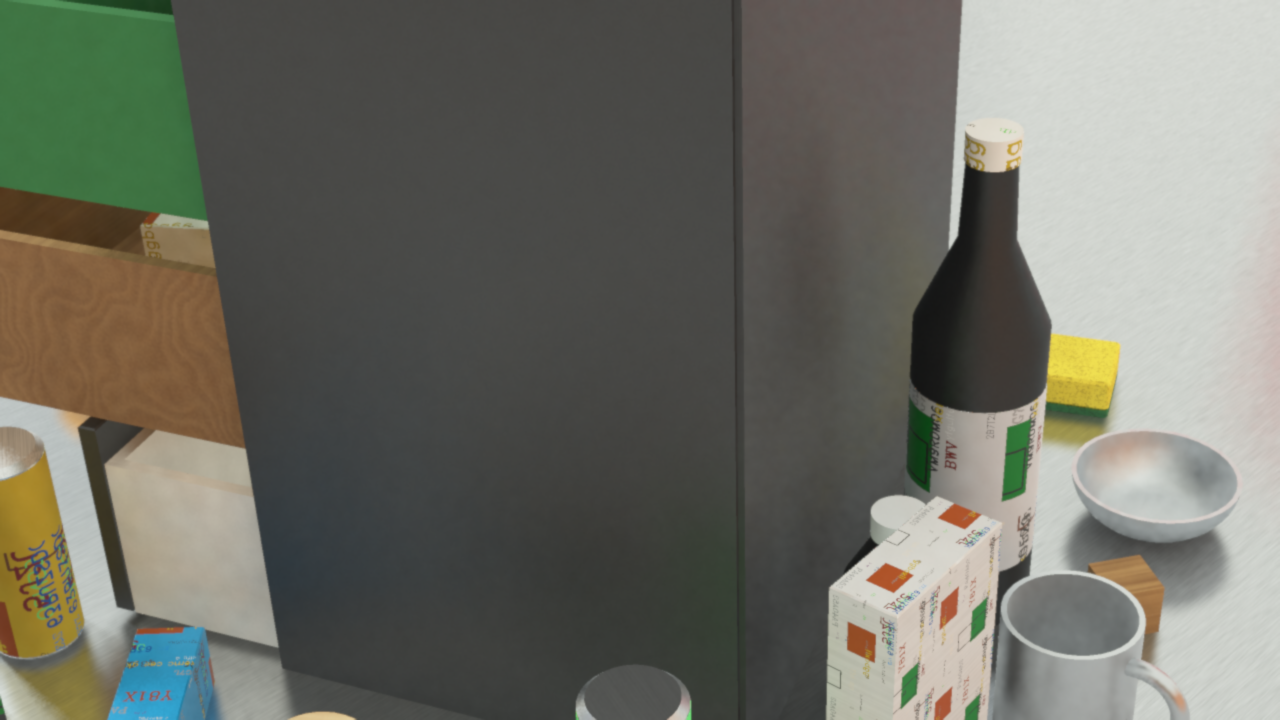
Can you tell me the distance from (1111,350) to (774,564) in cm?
43.3

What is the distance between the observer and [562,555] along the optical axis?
3.281 ft

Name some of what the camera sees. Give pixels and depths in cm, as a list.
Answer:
- bowl (1156, 484): 124.6 cm

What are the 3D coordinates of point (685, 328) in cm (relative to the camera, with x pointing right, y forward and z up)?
(2.1, 89.9, 1.5)

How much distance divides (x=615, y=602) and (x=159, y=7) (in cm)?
45.3

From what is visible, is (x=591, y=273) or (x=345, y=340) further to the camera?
(x=345, y=340)

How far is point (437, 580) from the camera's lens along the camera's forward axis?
104.3 centimetres

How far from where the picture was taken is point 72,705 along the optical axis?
3.629ft

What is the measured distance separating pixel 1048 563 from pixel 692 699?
11.25 inches

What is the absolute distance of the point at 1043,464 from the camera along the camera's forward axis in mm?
1279

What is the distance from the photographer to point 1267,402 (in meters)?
1.333

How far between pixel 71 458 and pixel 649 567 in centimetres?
52.0

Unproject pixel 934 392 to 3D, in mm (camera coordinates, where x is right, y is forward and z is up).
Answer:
(161, 1067, -18)

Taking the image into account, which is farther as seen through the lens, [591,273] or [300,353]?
[300,353]

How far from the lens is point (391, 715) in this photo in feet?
3.576

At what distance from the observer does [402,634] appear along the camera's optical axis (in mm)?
1075

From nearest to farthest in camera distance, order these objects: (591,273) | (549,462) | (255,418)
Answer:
(591,273), (549,462), (255,418)

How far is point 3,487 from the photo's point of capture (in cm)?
107.6
